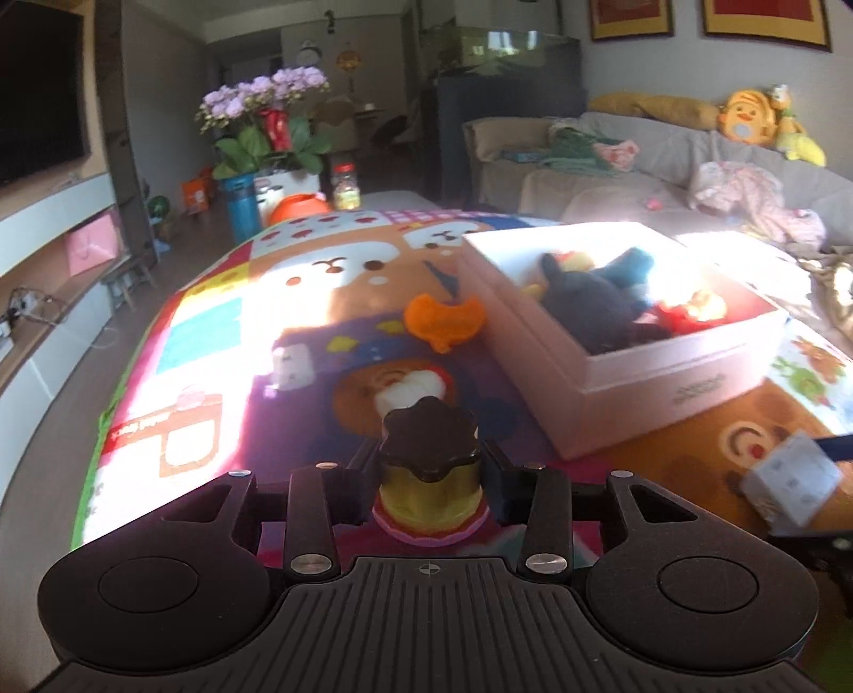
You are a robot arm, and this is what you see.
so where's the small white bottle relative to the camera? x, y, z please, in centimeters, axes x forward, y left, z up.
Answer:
(29.4, 10.3, -1.2)
